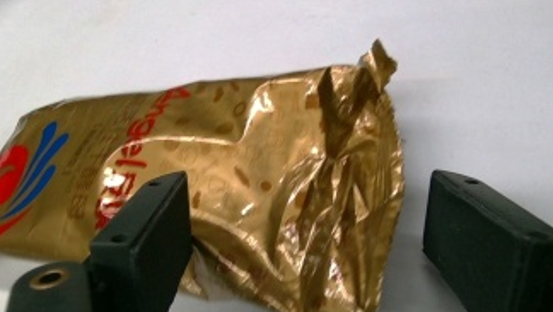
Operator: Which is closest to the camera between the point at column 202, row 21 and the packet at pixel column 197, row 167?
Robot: The packet at pixel column 197, row 167
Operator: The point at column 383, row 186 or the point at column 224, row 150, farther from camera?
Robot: The point at column 224, row 150
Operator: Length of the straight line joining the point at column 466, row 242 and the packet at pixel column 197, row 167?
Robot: Roughly 8.5 centimetres
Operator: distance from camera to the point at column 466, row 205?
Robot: Roughly 8.0 centimetres
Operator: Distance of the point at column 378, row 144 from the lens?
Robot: Roughly 11.2 centimetres
